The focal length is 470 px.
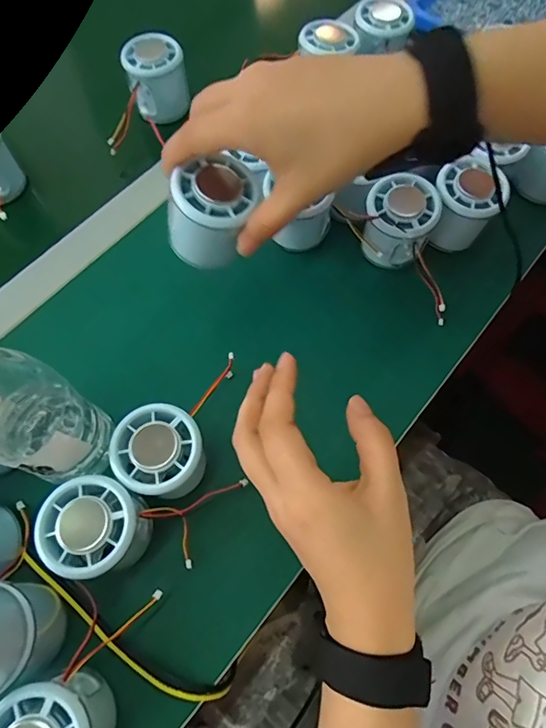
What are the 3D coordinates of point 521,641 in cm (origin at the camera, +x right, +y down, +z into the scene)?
(15.3, 17.0, 28.8)

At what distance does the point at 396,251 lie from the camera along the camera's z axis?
1.277 ft

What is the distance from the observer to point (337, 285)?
0.438m

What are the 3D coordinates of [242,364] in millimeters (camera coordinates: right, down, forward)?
(-29, 0, 456)

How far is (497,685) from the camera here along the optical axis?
28.9 centimetres

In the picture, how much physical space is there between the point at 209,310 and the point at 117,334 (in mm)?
87

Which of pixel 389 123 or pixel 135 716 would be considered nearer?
pixel 389 123

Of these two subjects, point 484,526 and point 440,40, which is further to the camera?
point 484,526

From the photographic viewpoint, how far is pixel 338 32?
0.450 metres

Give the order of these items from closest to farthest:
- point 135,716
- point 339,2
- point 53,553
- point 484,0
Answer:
point 53,553 → point 135,716 → point 484,0 → point 339,2

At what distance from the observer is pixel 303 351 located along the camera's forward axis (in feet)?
1.497

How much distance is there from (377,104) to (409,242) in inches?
6.23

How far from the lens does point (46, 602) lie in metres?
0.298

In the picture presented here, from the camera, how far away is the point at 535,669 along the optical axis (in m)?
0.271

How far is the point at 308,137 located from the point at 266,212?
0.054 metres

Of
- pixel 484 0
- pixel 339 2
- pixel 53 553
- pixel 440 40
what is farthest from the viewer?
pixel 339 2

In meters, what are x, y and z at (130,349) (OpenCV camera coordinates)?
(-0.133, -0.014, 0.437)

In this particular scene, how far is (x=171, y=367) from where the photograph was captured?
448 millimetres

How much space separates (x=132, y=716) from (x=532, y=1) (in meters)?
0.797

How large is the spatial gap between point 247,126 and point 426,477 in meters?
0.408

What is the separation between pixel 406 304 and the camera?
1.414 feet

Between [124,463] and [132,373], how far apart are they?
15.9cm

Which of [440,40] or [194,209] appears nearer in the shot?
[440,40]
